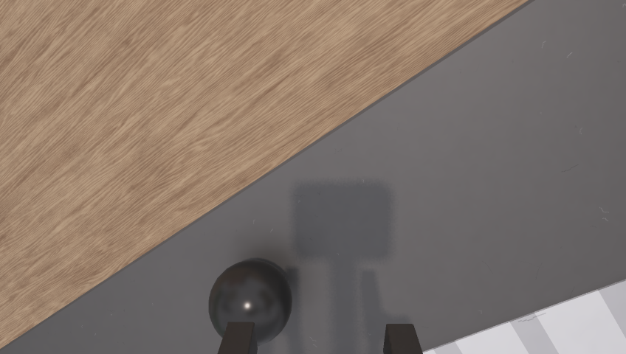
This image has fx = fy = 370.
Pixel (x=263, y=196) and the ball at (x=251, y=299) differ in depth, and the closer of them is the ball at (x=251, y=299).
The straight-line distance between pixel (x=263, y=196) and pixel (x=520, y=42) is 18.4 centimetres.
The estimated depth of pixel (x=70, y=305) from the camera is 34.0 centimetres.
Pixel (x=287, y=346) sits 29.4 centimetres from the camera.
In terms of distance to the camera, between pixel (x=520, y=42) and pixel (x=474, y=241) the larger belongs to pixel (x=474, y=241).
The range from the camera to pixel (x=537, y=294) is 23.8 centimetres.
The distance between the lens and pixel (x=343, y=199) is 25.3 centimetres.
